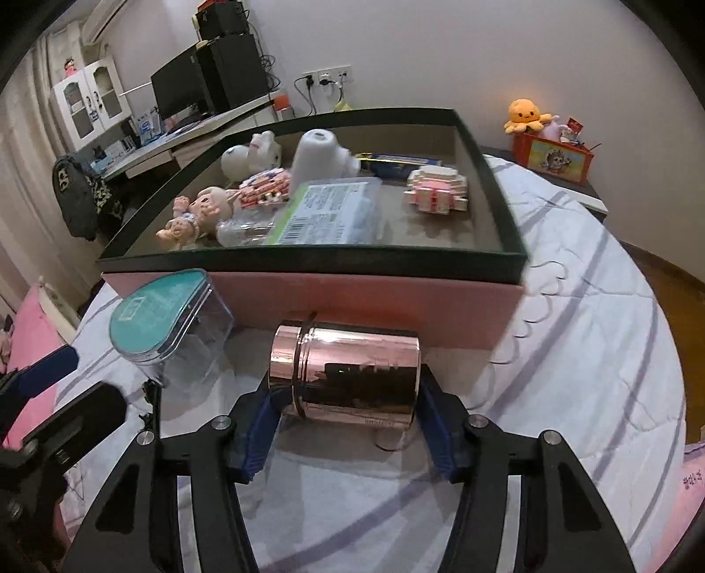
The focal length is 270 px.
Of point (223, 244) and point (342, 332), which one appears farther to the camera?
point (223, 244)

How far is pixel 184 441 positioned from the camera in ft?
0.216

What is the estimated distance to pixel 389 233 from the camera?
176 millimetres

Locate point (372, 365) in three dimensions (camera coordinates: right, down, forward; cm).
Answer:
(0.8, 2.0, 8.7)

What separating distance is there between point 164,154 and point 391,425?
136.5 centimetres

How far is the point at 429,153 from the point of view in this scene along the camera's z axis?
0.246m

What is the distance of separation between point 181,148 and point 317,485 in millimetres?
1254

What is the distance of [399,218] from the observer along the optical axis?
0.607ft

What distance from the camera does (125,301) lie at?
110 millimetres

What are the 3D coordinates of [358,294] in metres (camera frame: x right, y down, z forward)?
(0.004, -0.003, 0.105)

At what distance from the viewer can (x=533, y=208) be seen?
17.6 cm

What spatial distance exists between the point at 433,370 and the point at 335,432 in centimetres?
5.2

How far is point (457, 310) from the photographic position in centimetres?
10.0

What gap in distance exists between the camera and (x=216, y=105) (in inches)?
33.51

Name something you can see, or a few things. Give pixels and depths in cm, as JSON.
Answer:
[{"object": "pink box", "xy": [366, 304], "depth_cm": 10.9}, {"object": "rose-gold tin", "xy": [348, 375], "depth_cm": 8.6}]

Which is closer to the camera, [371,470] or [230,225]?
[371,470]

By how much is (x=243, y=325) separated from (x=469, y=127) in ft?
4.128

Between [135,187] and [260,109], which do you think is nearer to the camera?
[260,109]
